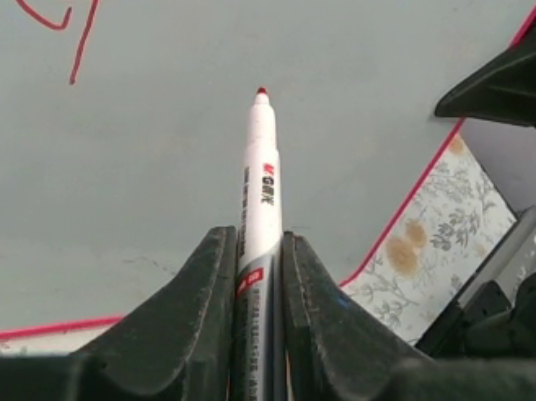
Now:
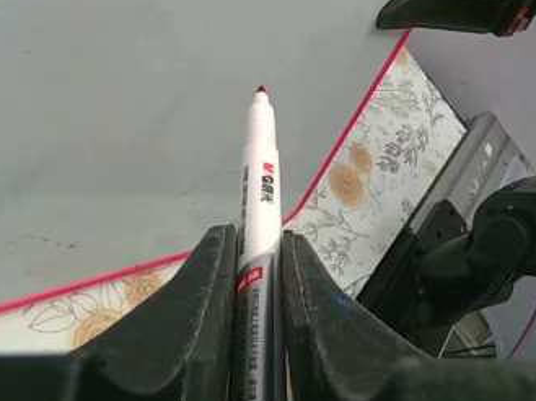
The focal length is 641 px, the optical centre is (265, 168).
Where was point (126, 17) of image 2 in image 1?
[246, 88]
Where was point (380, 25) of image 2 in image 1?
[437, 113]
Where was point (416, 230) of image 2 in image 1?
[463, 305]
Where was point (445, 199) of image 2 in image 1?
[492, 280]
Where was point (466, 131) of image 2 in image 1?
[516, 220]
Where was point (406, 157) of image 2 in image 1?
[458, 238]
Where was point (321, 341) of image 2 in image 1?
on the gripper
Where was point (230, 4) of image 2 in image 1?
[322, 85]
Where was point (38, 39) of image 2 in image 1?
[183, 99]
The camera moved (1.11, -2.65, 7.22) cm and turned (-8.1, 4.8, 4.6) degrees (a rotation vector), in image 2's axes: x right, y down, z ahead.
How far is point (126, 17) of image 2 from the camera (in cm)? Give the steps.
Same point in image 1: (246, 88)
Lens distortion: small
With the camera's turn undone = (246, 88) rotated by (8.1, -4.8, -4.6) degrees = (180, -3)
Disparity in x = 180 − 126 = 54 px
Pixels from centre = 180 − 265 = -85 px
Depth = (focal length × move right − pixels from centre × move ahead) ÷ disparity = (641 × 1.11 − (-85) × 7.22) ÷ 54 = (711.51 − (-613.7)) ÷ 54 = 1325.21 ÷ 54 = 24.5 cm
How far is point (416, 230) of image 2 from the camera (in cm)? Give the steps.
Same point in image 1: (463, 305)
Lens distortion: small
With the camera's turn undone = (463, 305) rotated by (8.1, -4.8, -4.6) degrees = (409, 197)
Disparity in y = 197 − 230 = -33 px
Pixels from centre = 197 − 168 = 29 px
Depth = (focal length × move down − pixels from centre × move ahead) ÷ disparity = (641 × (-2.65) − 29 × 7.22) ÷ (-33) = (-1698.65 − 209.38) ÷ (-33) = -1908.03 ÷ (-33) = 57.8 cm
